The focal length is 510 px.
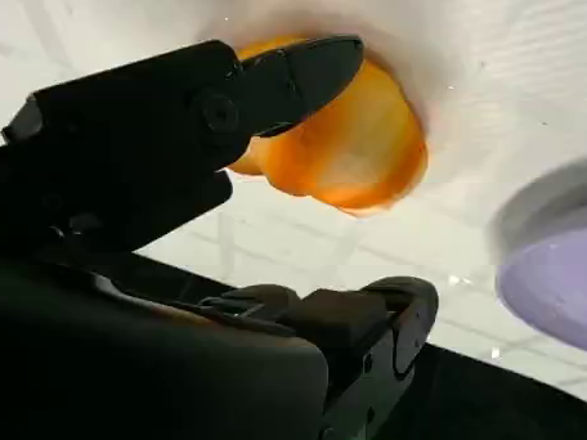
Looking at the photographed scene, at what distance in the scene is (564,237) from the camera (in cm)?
20.0

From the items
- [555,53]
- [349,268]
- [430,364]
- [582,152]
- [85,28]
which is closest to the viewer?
[555,53]

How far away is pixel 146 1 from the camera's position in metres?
0.20

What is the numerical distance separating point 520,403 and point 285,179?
923 mm

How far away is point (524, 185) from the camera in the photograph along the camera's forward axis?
22.2cm

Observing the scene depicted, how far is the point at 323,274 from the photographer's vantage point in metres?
0.43

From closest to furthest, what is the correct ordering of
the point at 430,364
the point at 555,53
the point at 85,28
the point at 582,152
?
the point at 555,53 → the point at 582,152 → the point at 85,28 → the point at 430,364

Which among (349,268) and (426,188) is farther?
(349,268)

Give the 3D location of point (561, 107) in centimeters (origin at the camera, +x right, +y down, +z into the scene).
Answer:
(9.6, -4.0, 17.2)

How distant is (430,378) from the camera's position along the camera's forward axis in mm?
856

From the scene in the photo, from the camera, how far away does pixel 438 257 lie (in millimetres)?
320

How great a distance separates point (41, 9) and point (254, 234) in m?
0.21

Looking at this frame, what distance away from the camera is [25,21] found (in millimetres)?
233

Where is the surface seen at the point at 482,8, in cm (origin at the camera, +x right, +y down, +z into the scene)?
(5.7, -6.5, 14.9)

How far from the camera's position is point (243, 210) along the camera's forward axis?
0.36m

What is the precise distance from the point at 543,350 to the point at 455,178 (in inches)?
10.46

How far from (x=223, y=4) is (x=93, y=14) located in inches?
2.50

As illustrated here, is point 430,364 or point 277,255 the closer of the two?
point 277,255

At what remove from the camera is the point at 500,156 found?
0.685 ft

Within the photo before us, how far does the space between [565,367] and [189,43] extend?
16.78 inches

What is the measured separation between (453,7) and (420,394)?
811 mm

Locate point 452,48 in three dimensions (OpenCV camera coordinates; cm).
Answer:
(5.4, -5.8, 16.7)
